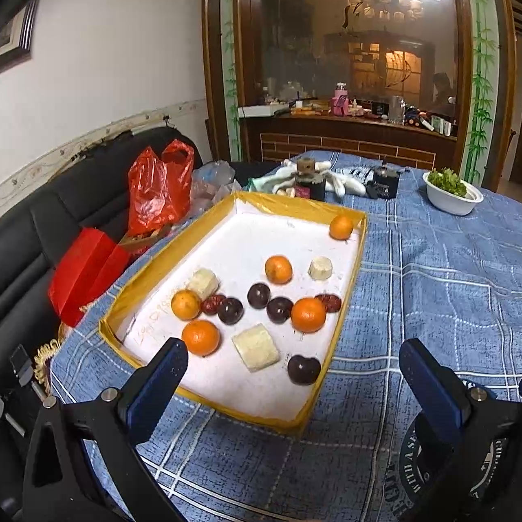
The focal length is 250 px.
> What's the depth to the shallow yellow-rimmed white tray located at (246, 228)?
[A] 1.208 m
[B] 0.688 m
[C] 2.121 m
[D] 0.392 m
[D]
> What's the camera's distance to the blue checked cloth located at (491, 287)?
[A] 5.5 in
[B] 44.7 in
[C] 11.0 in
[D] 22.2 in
[C]
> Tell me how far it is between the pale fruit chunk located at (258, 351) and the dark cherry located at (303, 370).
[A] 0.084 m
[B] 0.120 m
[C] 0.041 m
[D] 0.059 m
[C]
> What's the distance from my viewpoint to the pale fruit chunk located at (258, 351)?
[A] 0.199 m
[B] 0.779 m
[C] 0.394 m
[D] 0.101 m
[A]
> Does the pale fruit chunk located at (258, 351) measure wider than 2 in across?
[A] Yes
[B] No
[B]
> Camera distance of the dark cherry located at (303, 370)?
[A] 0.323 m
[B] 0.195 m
[B]
